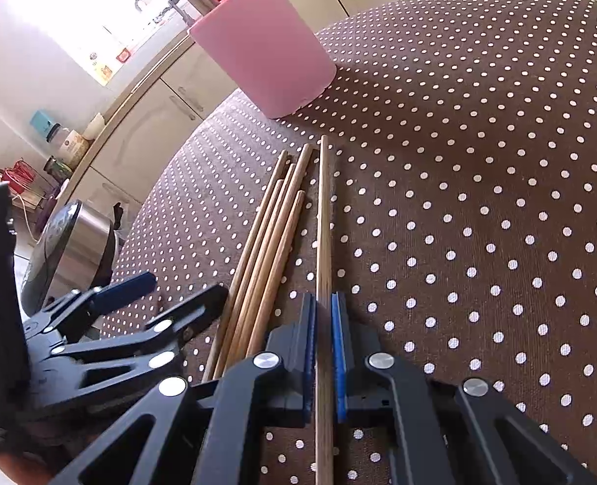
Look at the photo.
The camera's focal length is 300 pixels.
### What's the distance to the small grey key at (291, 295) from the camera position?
Not in view

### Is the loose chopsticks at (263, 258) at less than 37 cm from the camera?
Yep

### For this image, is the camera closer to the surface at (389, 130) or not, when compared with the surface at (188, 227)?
Yep

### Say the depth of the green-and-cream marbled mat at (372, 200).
Not found

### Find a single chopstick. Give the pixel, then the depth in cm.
(323, 228), 14.6 cm

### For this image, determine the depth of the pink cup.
19.0 cm

